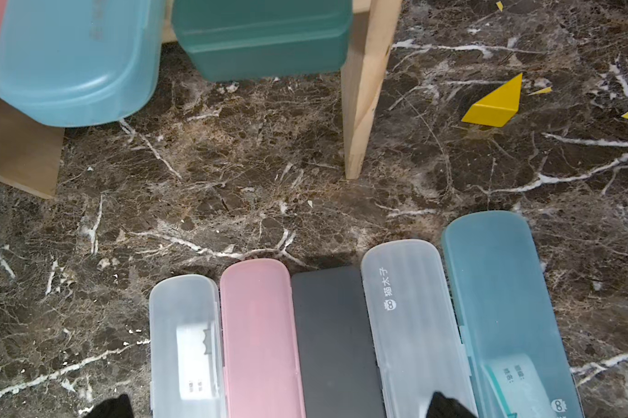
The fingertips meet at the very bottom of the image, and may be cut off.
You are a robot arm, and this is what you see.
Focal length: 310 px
1. What would it take, sideways and vertically, for the arm to point at the light blue case at x=83, y=24? Roughly is fine.
0.09 meters to the left and 0.10 meters up should do it.
2. how far do I still have to push forward to be even with the light blue case at x=83, y=24
Roughly is fine.
Estimated 0.10 meters.
